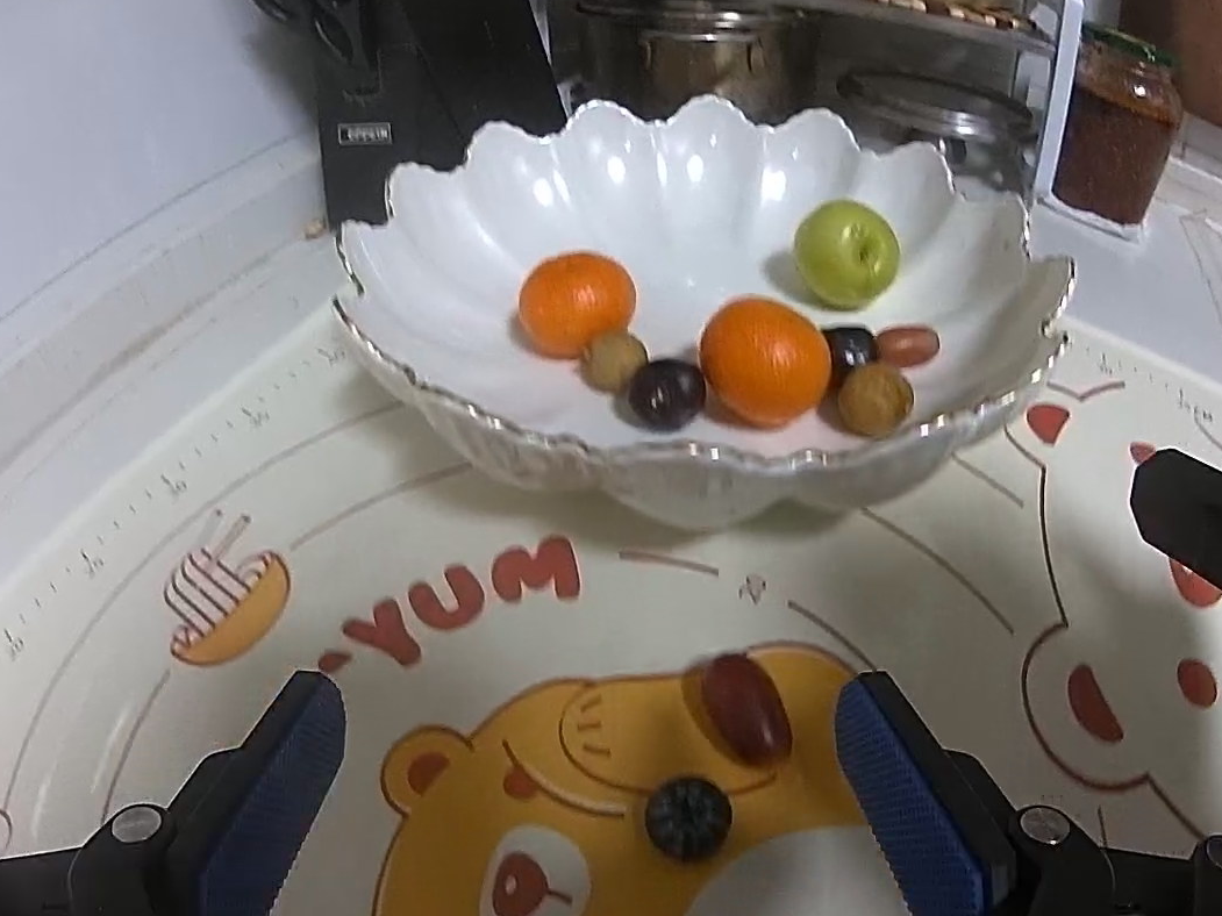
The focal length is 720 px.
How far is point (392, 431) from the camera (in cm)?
28.0
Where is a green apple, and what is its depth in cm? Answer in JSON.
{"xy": [845, 253], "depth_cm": 28.1}
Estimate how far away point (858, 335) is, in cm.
25.1
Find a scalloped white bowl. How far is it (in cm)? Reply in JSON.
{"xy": [657, 187], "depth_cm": 35.6}
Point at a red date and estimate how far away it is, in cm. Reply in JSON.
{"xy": [743, 706], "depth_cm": 17.4}
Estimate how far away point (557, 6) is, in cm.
48.9
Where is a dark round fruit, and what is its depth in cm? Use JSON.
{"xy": [688, 817], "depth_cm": 15.6}
